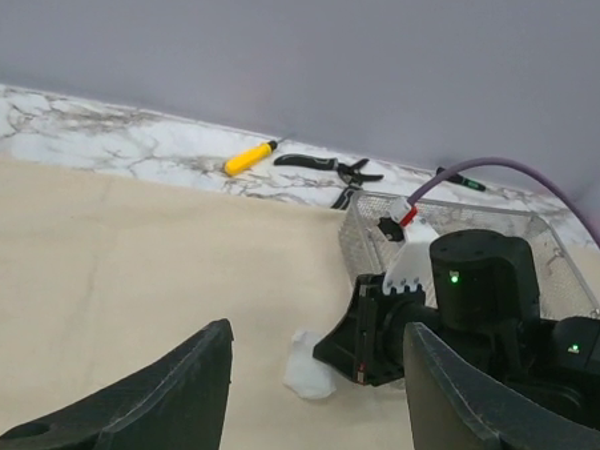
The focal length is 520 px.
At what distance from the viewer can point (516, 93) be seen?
2.606ft

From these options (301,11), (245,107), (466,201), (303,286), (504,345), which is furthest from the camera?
(466,201)

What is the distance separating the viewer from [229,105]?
0.745 meters

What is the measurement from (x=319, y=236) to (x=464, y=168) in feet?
1.076

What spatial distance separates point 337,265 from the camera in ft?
2.148

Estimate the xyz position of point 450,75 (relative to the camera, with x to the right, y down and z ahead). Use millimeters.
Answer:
(217, -215, 753)

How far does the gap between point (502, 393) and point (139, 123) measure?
682mm

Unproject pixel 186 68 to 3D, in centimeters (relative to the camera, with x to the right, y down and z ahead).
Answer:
(-14.3, -19.8, 69.5)

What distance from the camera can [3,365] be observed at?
0.448 metres

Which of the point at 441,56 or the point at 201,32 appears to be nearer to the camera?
the point at 201,32

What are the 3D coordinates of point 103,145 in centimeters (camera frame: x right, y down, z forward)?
(-23.6, -9.4, 65.5)

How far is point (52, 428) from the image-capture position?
3.01 inches

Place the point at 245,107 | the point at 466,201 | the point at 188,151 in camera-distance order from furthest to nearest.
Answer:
the point at 466,201
the point at 245,107
the point at 188,151

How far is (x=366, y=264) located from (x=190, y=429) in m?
0.520

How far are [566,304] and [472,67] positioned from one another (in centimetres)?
37.0

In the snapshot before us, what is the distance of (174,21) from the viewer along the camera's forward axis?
646mm

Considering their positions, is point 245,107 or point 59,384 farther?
point 245,107

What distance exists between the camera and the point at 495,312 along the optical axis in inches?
13.53

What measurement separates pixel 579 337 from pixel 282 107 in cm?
52.8

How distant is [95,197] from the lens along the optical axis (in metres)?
0.595

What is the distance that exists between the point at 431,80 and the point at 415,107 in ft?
0.156

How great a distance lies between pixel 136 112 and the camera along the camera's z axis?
716 millimetres

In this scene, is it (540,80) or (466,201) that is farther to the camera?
(466,201)
